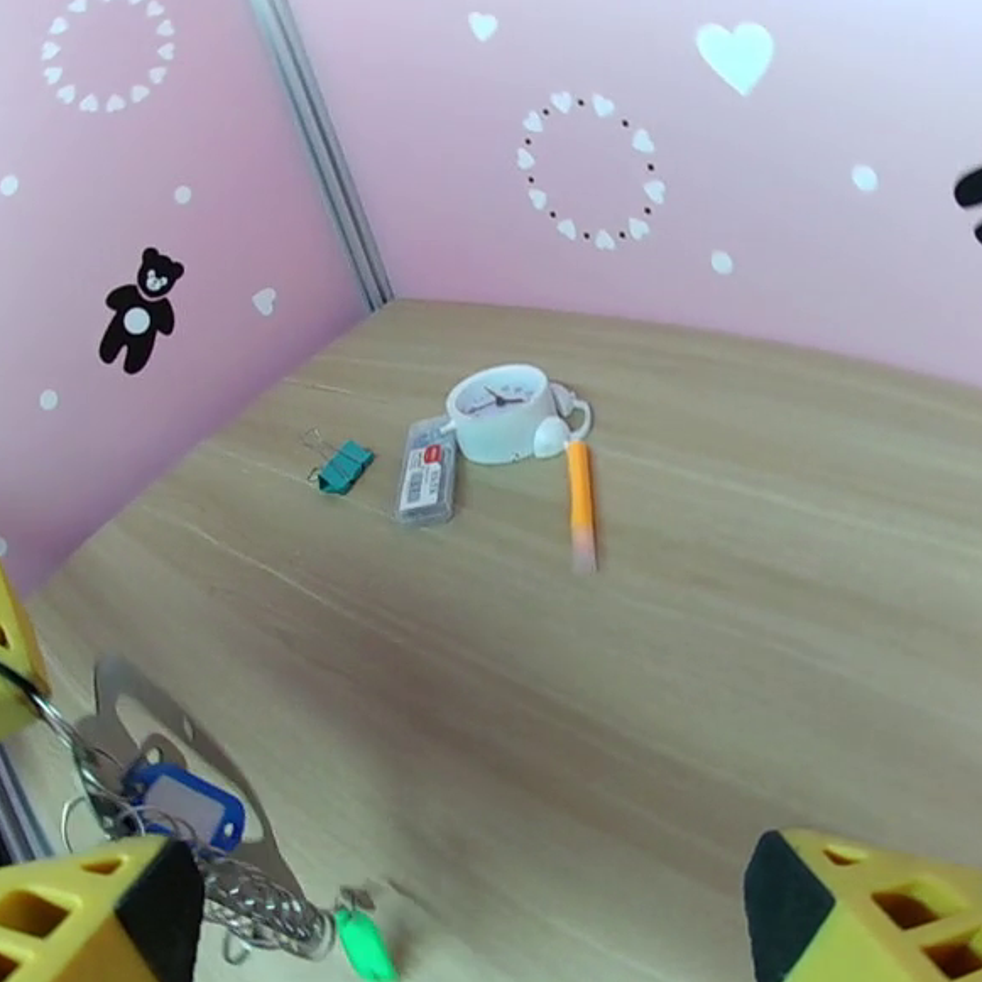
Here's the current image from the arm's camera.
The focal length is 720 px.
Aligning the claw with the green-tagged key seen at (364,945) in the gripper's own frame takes 5.0 centimetres to the left and 21.5 centimetres down.
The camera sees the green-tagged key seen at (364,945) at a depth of 28.3 centimetres.
